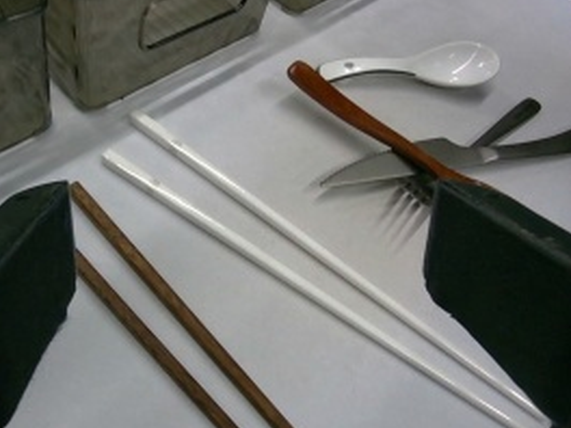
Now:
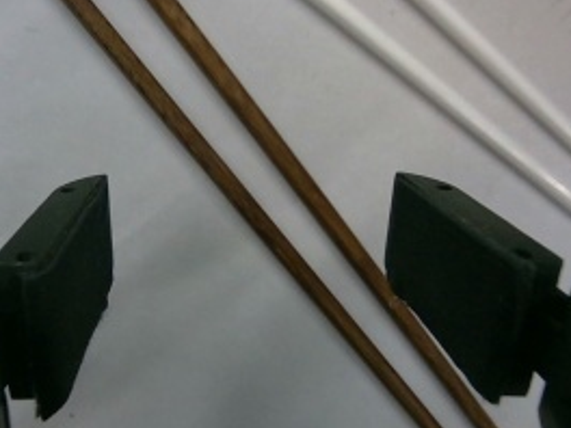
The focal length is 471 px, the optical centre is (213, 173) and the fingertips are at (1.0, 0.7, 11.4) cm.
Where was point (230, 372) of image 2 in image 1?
out of view
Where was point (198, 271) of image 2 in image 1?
out of view
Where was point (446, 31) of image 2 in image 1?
[308, 251]
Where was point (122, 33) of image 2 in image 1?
[96, 267]
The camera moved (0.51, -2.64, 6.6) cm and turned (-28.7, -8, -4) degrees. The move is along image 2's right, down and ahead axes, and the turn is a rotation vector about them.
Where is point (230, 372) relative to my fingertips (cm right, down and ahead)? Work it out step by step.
Match in image 1: out of view, so can't triangulate
Depth by eye ≈ 13.6 cm
Right of the camera = (x − centre x) × depth ÷ focal length = (230 − 213) × 13.6 ÷ 471 = 0.5 cm
Down from the camera = (y − centre y) × depth ÷ focal length = (372 − 173) × 13.6 ÷ 471 = 5.7 cm
From the fingertips = (right, down, depth) − fingertips = (0.5, 5.7, 13.6) − (1.0, 0.7, 11.4) = (-0.5, 5.0, 2.2) cm
Would the fingertips close on that exact spot? no
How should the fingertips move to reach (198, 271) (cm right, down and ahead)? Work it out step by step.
Match in image 1: out of view, so can't triangulate
Depth by eye ≈ 13.9 cm
Right of the camera = (x − centre x) × depth ÷ focal length = (198 − 213) × 13.9 ÷ 471 = -0.4 cm
Down from the camera = (y − centre y) × depth ÷ focal length = (271 − 173) × 13.9 ÷ 471 = 2.9 cm
From the fingertips = (right, down, depth) − fingertips = (-0.4, 2.9, 13.9) − (1.0, 0.7, 11.4) = (-1.4, 2.2, 2.5) cm
Would the fingertips close on that exact spot? no
